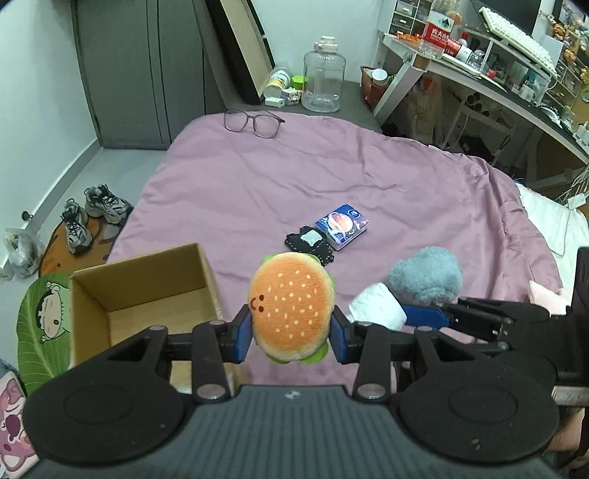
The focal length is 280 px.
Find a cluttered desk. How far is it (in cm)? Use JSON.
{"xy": [497, 74], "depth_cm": 57.2}
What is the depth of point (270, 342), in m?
0.129
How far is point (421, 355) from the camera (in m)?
0.076
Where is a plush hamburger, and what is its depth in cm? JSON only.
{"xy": [291, 308], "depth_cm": 13.0}
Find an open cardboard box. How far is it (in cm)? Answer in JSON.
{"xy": [147, 295], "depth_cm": 30.0}
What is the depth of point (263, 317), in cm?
13.1
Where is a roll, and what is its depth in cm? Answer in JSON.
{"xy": [377, 308], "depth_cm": 19.0}
